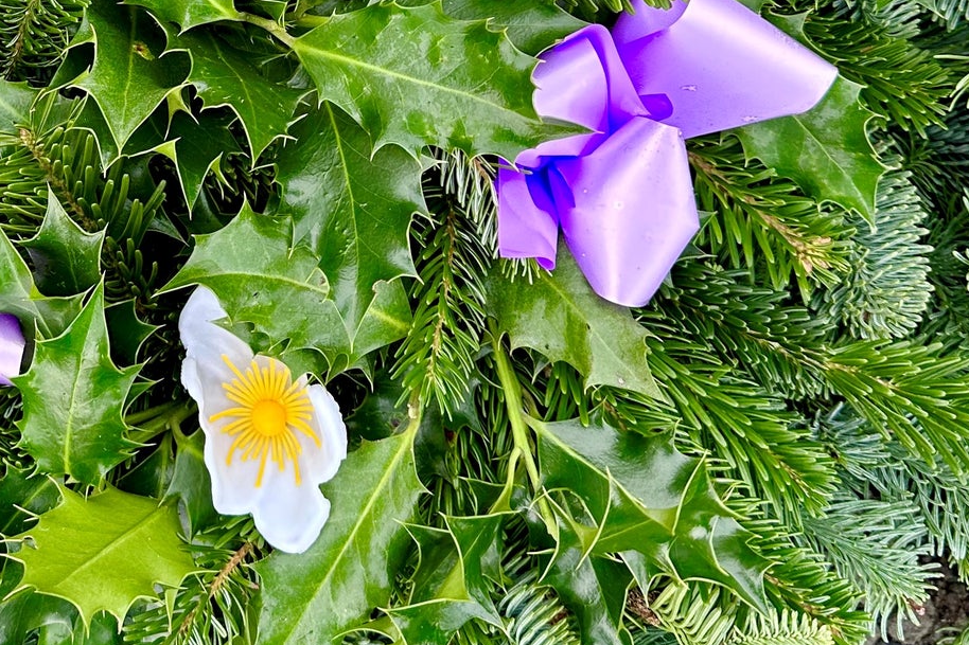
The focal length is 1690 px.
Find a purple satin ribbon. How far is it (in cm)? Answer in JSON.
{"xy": [642, 131], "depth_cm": 49.4}
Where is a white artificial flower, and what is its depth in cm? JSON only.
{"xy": [261, 429], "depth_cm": 51.5}
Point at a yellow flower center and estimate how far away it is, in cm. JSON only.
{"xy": [265, 415], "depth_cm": 51.5}
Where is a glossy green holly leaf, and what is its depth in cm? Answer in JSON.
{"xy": [425, 79], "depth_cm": 46.0}
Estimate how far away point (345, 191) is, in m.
0.488
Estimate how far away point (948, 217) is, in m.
0.665
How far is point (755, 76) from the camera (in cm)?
50.6
